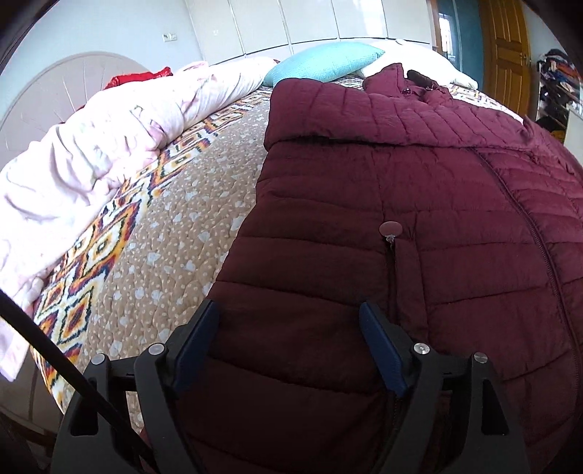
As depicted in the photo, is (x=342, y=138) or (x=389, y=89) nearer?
(x=342, y=138)

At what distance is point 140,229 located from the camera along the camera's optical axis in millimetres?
232

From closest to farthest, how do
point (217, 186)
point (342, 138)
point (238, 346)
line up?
point (238, 346) → point (342, 138) → point (217, 186)

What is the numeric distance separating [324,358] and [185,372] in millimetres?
59

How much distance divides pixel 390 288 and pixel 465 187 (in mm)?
128

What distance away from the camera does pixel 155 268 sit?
184mm

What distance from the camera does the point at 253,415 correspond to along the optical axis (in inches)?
2.91

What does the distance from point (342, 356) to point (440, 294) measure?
0.07 meters

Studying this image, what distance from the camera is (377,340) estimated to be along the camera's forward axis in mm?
82

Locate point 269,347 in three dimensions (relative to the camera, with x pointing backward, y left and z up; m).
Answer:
(-0.097, 0.010, -0.049)

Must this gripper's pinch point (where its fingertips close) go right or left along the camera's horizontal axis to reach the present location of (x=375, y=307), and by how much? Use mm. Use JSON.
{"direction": "right", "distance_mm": 40}

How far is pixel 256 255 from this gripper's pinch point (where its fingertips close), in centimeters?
3.5

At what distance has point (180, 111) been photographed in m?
0.50

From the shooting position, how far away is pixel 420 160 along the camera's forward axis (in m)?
0.19

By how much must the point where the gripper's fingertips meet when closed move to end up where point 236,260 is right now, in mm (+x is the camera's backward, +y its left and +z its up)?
(-8, 34, 24)

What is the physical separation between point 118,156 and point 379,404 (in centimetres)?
62.6

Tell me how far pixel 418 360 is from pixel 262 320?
0.245 ft

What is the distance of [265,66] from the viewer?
80.2cm

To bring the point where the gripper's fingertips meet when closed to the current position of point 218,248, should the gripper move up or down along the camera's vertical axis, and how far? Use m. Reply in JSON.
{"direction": "up", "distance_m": 0.030}

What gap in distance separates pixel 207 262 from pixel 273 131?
6.65 inches

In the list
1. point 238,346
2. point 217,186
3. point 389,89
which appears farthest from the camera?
point 389,89

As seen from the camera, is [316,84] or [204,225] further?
[316,84]

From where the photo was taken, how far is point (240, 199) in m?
0.22

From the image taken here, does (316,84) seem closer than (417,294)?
No

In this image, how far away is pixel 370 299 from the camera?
0.11 meters

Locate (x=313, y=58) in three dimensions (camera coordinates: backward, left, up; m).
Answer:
(-0.562, -0.079, 0.619)

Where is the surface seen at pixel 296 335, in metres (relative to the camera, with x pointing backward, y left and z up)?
(-0.100, -0.003, -0.043)
